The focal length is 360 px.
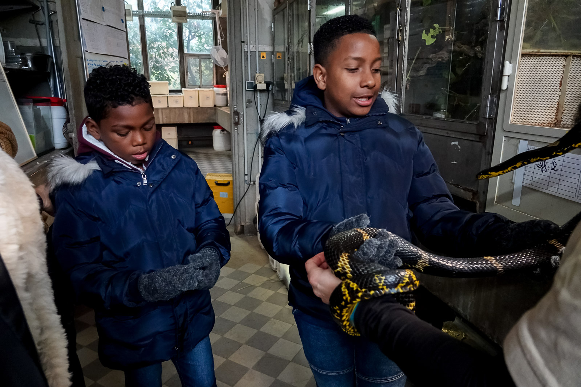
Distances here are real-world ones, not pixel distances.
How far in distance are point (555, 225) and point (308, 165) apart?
718 mm

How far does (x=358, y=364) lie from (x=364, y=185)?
61cm

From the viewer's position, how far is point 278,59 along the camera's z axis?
391 cm

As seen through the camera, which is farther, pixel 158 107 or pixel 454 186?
pixel 158 107

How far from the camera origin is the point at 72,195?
1215 millimetres

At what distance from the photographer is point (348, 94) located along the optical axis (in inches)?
46.1

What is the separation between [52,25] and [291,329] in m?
3.82

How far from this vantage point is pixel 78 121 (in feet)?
8.20

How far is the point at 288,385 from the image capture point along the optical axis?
77.9 inches

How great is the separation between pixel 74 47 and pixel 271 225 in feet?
7.07

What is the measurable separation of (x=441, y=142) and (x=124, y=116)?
66.6 inches

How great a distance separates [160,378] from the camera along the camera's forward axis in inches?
54.4

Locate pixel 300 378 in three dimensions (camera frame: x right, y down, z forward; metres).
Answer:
(0.06, 1.04, 2.02)

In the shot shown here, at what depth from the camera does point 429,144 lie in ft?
7.29

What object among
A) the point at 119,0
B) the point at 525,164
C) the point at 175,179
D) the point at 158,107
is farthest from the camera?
the point at 158,107

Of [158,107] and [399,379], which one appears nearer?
[399,379]

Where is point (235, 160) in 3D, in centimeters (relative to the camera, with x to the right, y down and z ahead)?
(-62, -37, 407)

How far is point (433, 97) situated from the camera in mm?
2273

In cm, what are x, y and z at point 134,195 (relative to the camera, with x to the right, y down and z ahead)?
(-55, 1, 127)

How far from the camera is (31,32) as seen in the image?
3.68 metres

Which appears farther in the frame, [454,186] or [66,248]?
[454,186]

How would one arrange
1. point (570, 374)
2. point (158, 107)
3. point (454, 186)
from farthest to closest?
1. point (158, 107)
2. point (454, 186)
3. point (570, 374)

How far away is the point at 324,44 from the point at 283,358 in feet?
5.87
